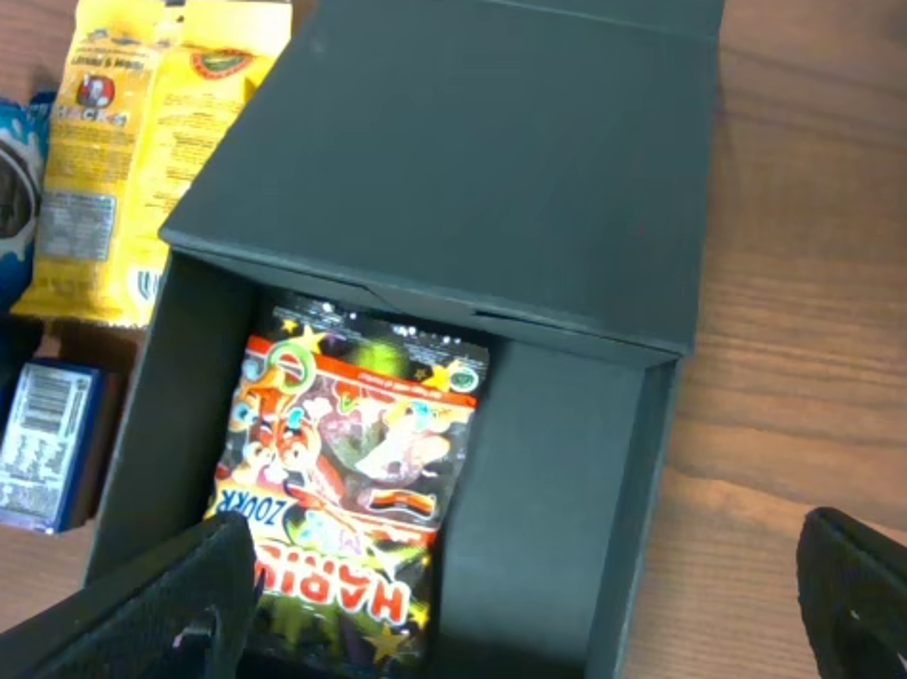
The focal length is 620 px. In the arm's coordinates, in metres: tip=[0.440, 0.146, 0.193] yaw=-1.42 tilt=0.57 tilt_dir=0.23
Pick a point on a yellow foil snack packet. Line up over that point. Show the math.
Yellow foil snack packet: pixel (171, 56)
Spot straight below the gripper: (539, 464)
Gap right in the image ≈ -0.176 m
Gap up in the image ≈ 0.191 m
Image right, in the arm's axes = (cos(yaw), sin(yaw)) = (cos(-1.42), sin(-1.42)) = (0.150, -0.989)
Image up, in the arm's axes = (-sin(yaw), cos(yaw)) = (0.989, 0.150)
Move = gap right × image right + gap up × image up = -0.176 × (0.150, -0.989) + 0.191 × (0.989, 0.150) = (0.162, 0.203) m
Target = tip + move = (0.440, 0.146) + (0.162, 0.203) = (0.602, 0.349) m
Distance to move = √(0.162² + 0.203²) = 0.260 m
Lined up before moving (within 0.02 m)? 0.260 ≥ 0.02, so no
